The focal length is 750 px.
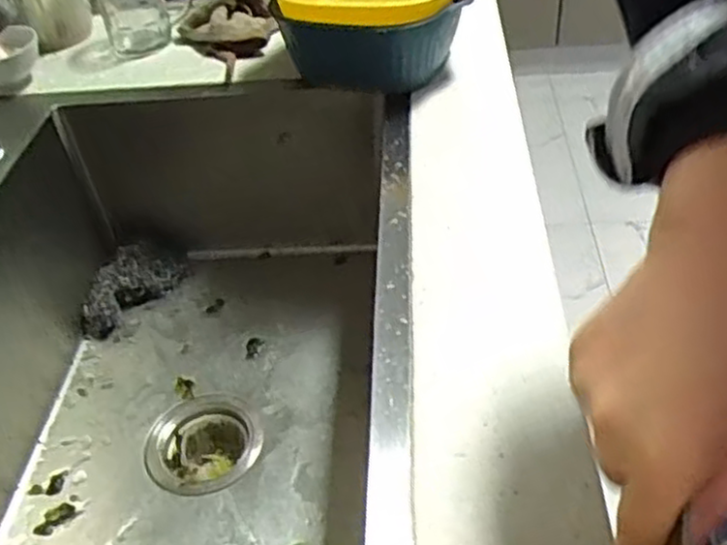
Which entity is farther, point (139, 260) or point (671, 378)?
point (139, 260)

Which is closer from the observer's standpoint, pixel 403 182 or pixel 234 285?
pixel 403 182

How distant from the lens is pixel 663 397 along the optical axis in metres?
0.235

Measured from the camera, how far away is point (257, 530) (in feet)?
1.972

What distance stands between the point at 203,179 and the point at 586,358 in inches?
26.50

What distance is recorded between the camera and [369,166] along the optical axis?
0.894m

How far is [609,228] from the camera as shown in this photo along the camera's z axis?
1686 millimetres

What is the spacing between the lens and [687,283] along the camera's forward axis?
24.2 cm

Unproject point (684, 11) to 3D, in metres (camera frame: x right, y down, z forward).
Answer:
(0.115, -0.093, 0.270)

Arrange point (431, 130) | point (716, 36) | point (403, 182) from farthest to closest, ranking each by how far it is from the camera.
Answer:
point (431, 130), point (403, 182), point (716, 36)

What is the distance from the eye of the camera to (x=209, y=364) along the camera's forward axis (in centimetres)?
74.4

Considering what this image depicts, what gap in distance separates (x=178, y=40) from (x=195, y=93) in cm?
12.0

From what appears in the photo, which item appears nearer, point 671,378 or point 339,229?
point 671,378

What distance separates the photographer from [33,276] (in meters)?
0.721

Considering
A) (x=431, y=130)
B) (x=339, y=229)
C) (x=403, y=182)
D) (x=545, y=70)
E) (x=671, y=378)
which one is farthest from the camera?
(x=545, y=70)

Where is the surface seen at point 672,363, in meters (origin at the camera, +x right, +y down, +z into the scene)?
(0.097, 0.029, 0.236)

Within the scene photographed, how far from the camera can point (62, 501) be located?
2.074ft

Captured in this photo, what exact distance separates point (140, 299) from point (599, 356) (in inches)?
25.00

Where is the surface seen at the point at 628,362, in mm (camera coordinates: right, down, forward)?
(87, 30, 247)

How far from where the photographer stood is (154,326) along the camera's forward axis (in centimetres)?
78.3

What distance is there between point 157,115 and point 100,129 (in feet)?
0.206

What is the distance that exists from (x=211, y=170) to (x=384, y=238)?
14.66 inches

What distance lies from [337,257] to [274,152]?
5.39 inches
